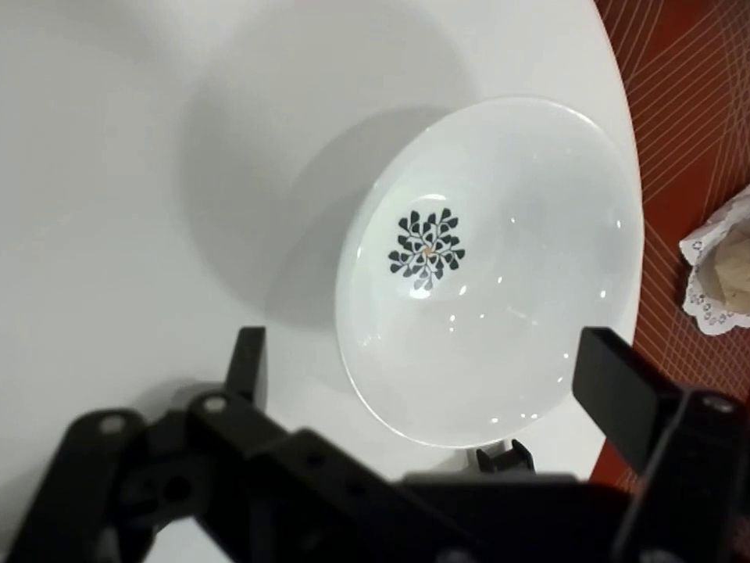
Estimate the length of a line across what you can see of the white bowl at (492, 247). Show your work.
Actual size ≈ 14.4 cm
Opposite edges: (380, 420), (587, 119)
Apparent size = √((587 − 380)² + (420 − 119)²) = 365 px
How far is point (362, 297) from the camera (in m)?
0.27
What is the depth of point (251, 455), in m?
0.09
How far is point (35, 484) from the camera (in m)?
0.25
